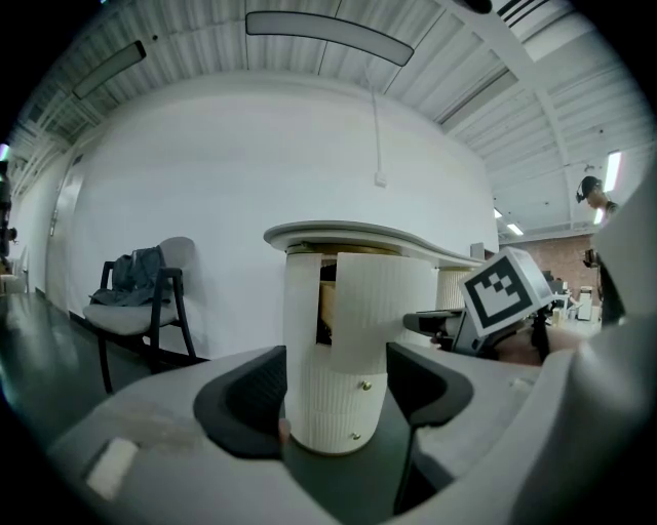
[request] Which has the lower depth value, point (x=448, y=239) or point (x=207, y=237)? Format: JSON
[reply] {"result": "point (x=207, y=237)"}
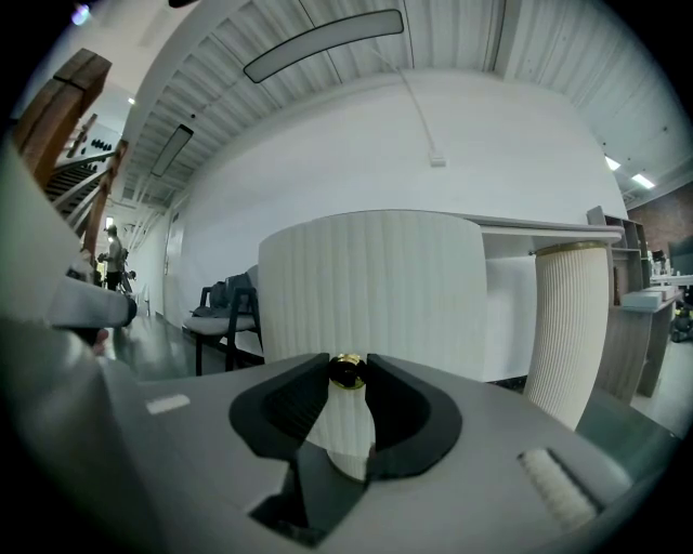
[request] Which has the lower depth value, point (x=365, y=134) or point (x=460, y=198)? Format: JSON
[reply] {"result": "point (x=460, y=198)"}
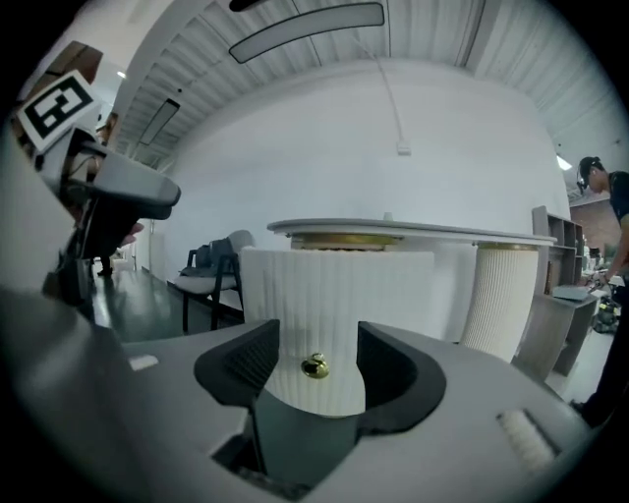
[request] Which has the lower depth value, point (x=262, y=152) or point (x=252, y=309)? Format: JSON
[reply] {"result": "point (x=252, y=309)"}
